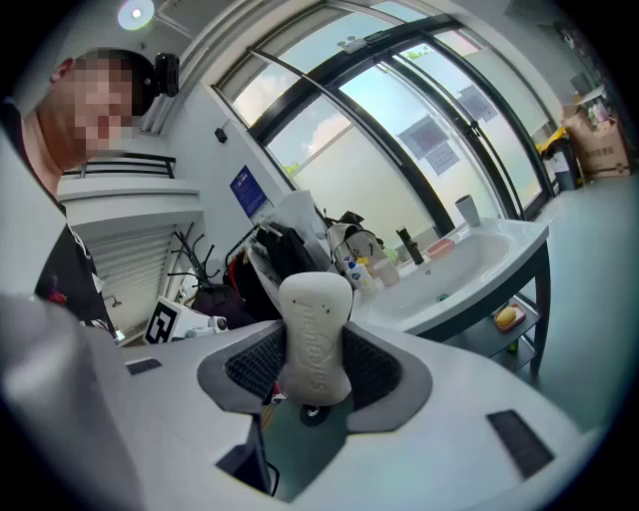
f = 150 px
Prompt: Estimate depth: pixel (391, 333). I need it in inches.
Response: 2.8 in

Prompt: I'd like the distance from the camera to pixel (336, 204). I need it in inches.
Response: 56.5 in

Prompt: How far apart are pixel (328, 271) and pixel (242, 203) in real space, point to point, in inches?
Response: 43.0 in

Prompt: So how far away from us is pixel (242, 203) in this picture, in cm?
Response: 137.8 cm

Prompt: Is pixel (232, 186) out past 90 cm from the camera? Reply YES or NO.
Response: YES

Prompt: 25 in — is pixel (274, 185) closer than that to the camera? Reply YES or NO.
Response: NO

